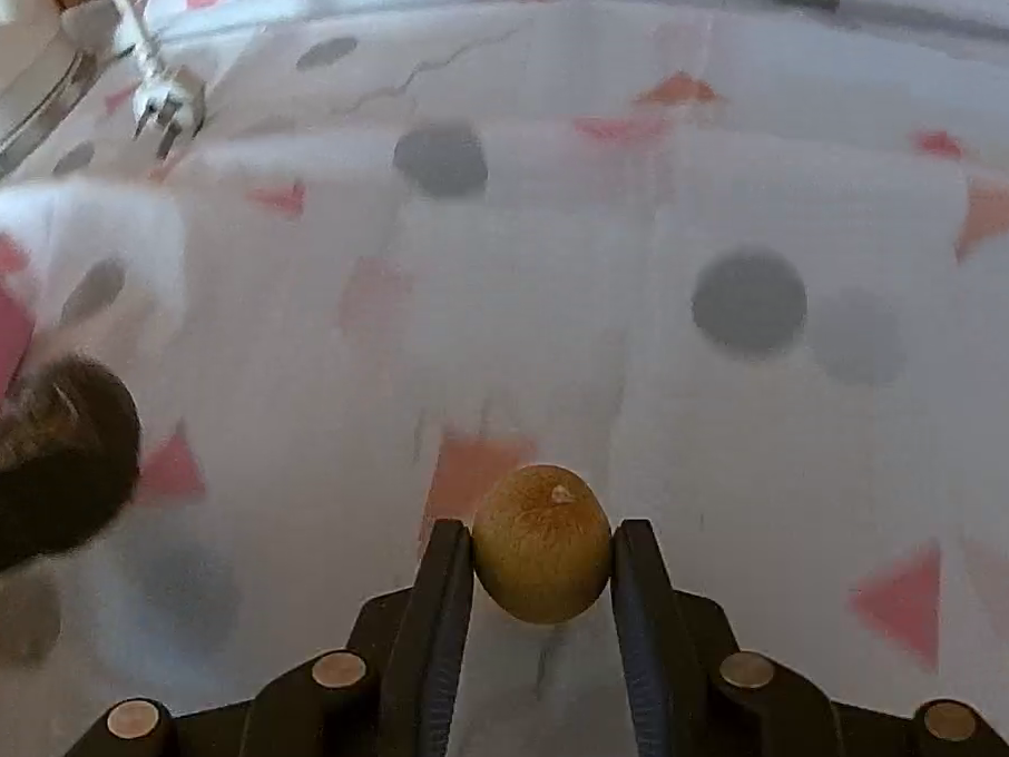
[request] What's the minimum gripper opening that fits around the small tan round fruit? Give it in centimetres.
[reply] I'd estimate 2.5cm.
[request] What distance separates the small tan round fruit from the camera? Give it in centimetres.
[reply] Somewhere near 11.3cm.
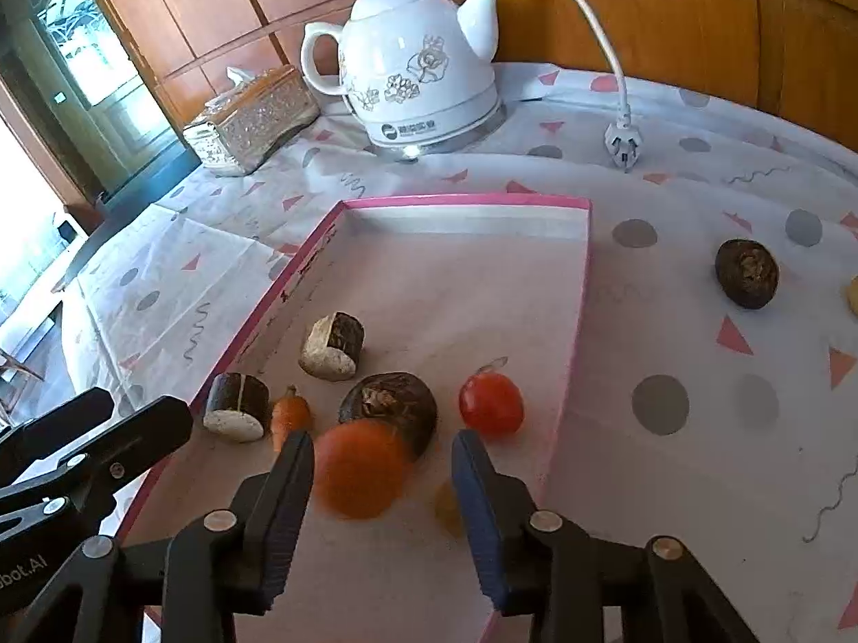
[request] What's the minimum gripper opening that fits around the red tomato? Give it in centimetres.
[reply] I'd estimate 2.7cm.
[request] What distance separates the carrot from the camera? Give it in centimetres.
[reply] Somewhere near 20.9cm.
